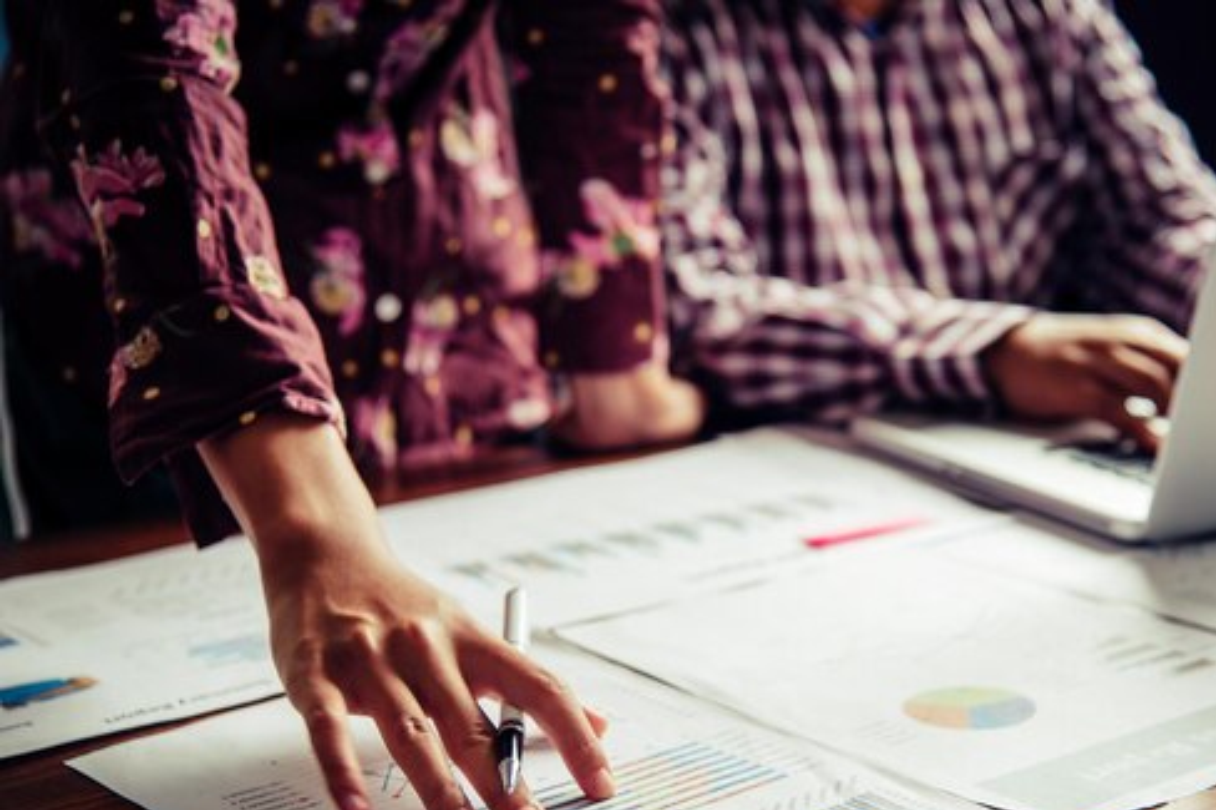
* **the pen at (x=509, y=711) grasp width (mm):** 8
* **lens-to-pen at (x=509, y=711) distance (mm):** 1178
